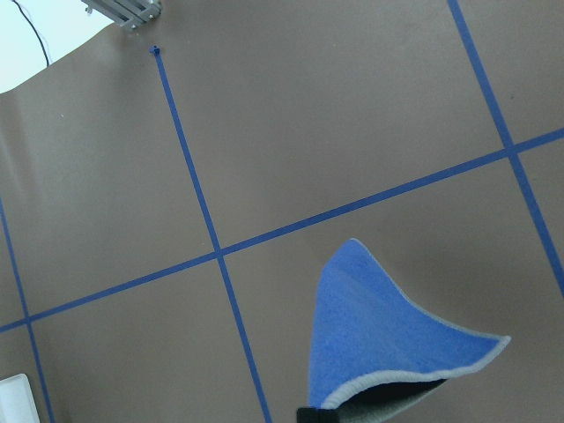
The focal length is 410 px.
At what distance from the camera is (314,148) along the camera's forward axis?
0.54 meters

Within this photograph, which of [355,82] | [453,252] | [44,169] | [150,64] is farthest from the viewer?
[44,169]

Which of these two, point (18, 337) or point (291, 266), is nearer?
point (291, 266)

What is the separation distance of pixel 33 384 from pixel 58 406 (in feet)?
0.21

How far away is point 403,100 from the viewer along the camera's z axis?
0.50 meters

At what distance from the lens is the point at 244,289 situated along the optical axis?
1.866 ft

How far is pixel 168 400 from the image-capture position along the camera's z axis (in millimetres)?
609

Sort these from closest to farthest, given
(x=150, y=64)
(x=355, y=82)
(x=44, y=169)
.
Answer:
(x=355, y=82) → (x=150, y=64) → (x=44, y=169)

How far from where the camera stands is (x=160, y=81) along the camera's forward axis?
62.0 cm

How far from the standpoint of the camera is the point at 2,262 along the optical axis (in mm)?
734

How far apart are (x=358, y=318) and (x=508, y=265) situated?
0.30 meters

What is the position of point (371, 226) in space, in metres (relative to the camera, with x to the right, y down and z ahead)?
(0.111, 0.020, 0.510)

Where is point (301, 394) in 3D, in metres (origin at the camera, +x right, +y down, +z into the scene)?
(0.025, 0.243, 0.538)

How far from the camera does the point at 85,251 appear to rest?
2.192 feet

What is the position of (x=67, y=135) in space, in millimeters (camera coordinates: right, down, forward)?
(-362, -126, 684)

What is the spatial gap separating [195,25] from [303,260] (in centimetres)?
37.8

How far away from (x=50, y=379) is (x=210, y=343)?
1.063 ft

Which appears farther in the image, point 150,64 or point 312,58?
point 150,64

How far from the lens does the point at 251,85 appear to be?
1.865 feet

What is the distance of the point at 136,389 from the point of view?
630mm

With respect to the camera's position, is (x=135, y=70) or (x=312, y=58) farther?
(x=135, y=70)

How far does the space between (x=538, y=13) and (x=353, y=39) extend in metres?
0.21

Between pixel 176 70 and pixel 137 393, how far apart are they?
0.50 m
